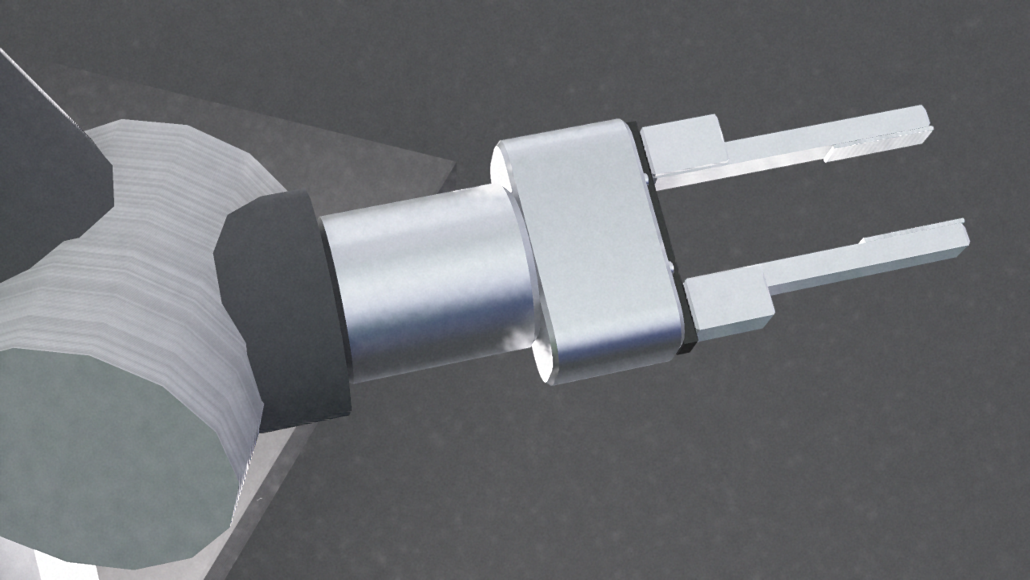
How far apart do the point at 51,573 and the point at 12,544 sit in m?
0.07

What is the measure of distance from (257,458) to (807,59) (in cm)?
205.5

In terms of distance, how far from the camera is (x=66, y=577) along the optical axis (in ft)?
3.06

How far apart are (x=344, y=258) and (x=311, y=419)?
5.8 cm

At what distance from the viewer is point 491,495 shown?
2.22 m

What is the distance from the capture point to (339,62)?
2.89 metres

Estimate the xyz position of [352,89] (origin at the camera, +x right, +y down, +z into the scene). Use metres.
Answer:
(-0.265, -0.325, 2.834)

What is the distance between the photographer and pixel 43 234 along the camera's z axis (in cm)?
56.1

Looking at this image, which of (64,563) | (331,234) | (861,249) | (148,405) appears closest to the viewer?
(148,405)

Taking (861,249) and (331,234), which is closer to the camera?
(331,234)

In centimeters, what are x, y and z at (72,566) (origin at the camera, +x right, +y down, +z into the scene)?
(-23.8, 14.8, 93.7)

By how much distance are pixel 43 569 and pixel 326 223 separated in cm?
42.0

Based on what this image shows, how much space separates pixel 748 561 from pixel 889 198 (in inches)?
29.91

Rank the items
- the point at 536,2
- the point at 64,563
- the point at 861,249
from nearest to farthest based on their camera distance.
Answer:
the point at 861,249 < the point at 64,563 < the point at 536,2

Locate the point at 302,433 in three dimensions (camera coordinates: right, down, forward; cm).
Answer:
(-13.1, 8.9, 108.1)

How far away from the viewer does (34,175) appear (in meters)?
0.56

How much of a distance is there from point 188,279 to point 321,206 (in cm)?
65.5

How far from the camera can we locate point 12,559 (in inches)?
34.38

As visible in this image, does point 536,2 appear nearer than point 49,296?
No

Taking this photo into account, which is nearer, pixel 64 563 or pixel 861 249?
pixel 861 249

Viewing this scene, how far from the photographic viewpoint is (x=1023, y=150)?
276.7cm

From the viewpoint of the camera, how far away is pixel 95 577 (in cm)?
93.6

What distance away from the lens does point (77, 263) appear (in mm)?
555
